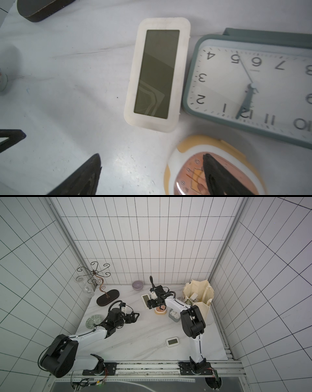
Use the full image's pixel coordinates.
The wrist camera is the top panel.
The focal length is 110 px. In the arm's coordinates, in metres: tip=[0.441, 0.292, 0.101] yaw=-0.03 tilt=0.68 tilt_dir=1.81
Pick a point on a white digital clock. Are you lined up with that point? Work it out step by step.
White digital clock: pixel (156, 74)
Spot straight below the gripper: (163, 141)
Gap right in the picture: about -0.002 m
Gap up in the picture: about 0.087 m
Picture right, in the arm's axes = (cos(yaw), sin(yaw)) = (cos(-0.03), sin(-0.03)) = (1.000, -0.030)
Picture up, in the arm's axes = (-sin(yaw), cos(yaw)) = (0.030, 1.000)
Move = gap right * picture right + gap up * picture up = -0.002 * (1.000, -0.030) + 0.087 * (0.030, 1.000) = (0.001, 0.087) m
New position = tip + move = (0.441, 0.292) + (0.001, 0.087) = (0.442, 0.379) m
Distance to move = sqrt(0.001^2 + 0.087^2) = 0.087 m
Lined up (within 0.02 m)? 0.087 >= 0.02, so no
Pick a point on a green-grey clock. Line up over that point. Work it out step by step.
Green-grey clock: pixel (250, 84)
Spot straight below the gripper: (163, 141)
Gap right in the picture: about 0.108 m
Gap up in the picture: about 0.071 m
Picture right, in the arm's axes = (cos(yaw), sin(yaw)) = (cos(-0.03), sin(-0.03)) = (1.000, -0.030)
Picture up, in the arm's axes = (-sin(yaw), cos(yaw)) = (0.030, 1.000)
Move = gap right * picture right + gap up * picture up = 0.108 * (1.000, -0.030) + 0.071 * (0.030, 1.000) = (0.110, 0.068) m
New position = tip + move = (0.441, 0.292) + (0.110, 0.068) = (0.551, 0.360) m
Distance to move = sqrt(0.110^2 + 0.068^2) = 0.129 m
Lined up to begin with (within 0.02 m)? 0.129 >= 0.02, so no
